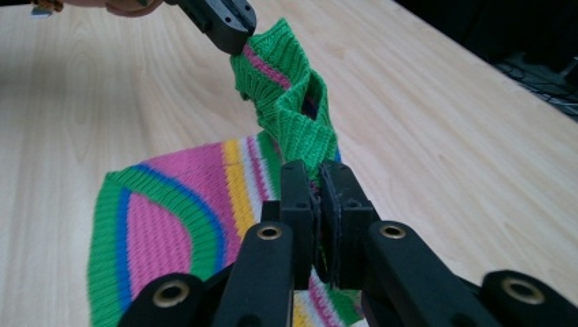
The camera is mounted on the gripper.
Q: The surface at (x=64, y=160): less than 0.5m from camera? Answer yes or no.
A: Yes
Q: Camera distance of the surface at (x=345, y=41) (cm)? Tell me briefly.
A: The z-distance from the camera to the surface at (x=345, y=41) is 39.4cm.
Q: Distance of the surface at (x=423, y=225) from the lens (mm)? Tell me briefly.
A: The surface at (x=423, y=225) is at a depth of 224mm.
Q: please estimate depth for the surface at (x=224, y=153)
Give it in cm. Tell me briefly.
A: The camera is separated from the surface at (x=224, y=153) by 24.8cm.
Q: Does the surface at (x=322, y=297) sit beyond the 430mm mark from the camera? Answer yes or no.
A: No
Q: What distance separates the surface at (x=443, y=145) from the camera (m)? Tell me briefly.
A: From where the picture was taken, the surface at (x=443, y=145) is about 0.281m away.
